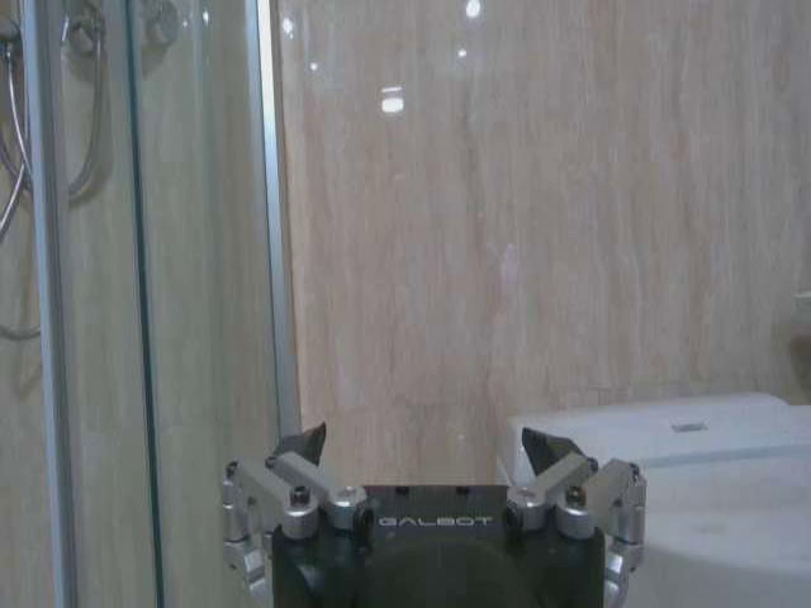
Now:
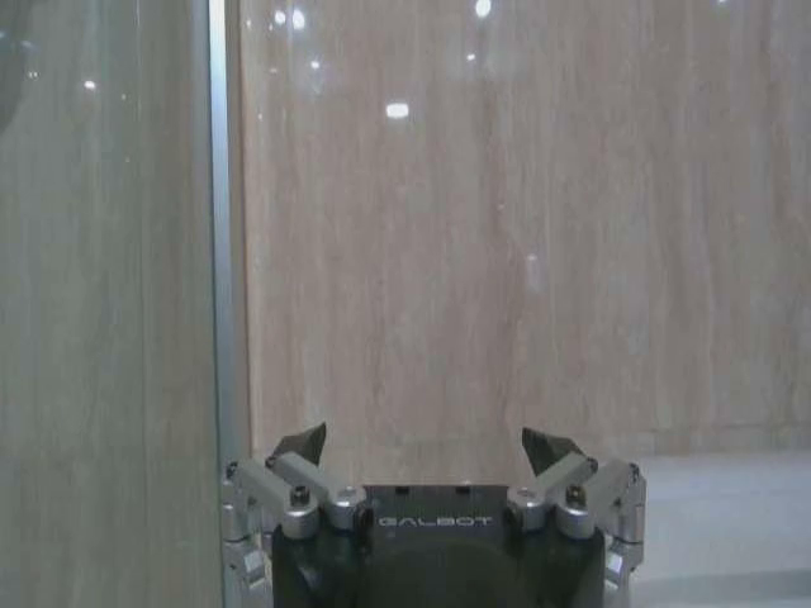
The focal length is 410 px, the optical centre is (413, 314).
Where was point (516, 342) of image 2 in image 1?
[495, 328]
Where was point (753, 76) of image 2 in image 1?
[671, 121]
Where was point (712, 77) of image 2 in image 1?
[641, 122]
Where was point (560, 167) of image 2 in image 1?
[527, 195]
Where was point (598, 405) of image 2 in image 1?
[556, 373]
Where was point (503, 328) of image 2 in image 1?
[485, 318]
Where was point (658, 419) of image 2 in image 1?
[600, 381]
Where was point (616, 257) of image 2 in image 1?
[569, 262]
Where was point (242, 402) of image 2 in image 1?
[293, 379]
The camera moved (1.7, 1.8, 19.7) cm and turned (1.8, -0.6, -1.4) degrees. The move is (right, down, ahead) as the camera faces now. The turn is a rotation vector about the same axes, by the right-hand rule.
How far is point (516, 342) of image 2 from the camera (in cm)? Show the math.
Same point in image 1: (495, 328)
Lens distortion: small
Corrected for the turn = (495, 328) rotated by (-1.8, 0.6, 1.4) degrees = (499, 343)
Disparity in x = 499 − 516 = -17 px
Pixels from centre = 499 − 413 = 86 px
Depth = (focal length × move right − pixels from centre × move ahead) ÷ disparity = (410 × 1.7 − 86 × 19.7) ÷ (-17) = (697 − 1694.2) ÷ (-17) = -997.2 ÷ (-17) = 58.7 cm
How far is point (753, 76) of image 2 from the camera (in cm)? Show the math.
Same point in image 1: (671, 121)
Lens distortion: small, but non-square pixels can throw off triangulation
Depth ≈ 60.2 cm
